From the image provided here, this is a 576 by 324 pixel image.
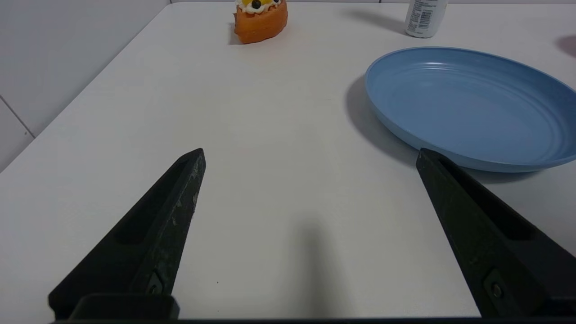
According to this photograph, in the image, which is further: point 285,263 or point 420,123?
point 420,123

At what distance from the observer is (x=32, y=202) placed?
0.871 ft

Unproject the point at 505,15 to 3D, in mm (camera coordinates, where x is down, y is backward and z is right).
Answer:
(-280, -557, 427)

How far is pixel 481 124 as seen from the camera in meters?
0.322

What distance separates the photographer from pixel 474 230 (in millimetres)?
97

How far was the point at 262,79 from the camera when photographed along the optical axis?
405 millimetres

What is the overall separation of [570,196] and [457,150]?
97mm

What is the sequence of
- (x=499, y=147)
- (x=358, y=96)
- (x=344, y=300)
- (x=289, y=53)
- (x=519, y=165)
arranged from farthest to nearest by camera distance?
(x=289, y=53), (x=358, y=96), (x=499, y=147), (x=519, y=165), (x=344, y=300)

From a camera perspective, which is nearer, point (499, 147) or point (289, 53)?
point (499, 147)

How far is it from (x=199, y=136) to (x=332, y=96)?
0.174 meters

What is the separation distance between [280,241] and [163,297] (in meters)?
0.171

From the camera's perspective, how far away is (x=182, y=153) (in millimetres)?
305

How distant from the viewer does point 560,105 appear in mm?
320

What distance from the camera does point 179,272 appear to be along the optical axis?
8.59 inches

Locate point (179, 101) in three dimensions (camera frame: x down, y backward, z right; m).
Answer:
(-0.075, -0.372, -0.136)

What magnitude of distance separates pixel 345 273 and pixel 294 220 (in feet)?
0.191

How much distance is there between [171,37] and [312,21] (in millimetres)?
263

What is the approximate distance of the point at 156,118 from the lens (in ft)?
1.142

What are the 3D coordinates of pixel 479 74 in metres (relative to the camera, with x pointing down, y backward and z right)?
(-0.113, -0.381, 0.257)

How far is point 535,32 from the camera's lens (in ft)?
1.631

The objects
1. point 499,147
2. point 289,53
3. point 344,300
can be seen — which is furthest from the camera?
point 289,53

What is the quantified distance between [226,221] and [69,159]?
192mm

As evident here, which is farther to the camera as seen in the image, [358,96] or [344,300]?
[358,96]
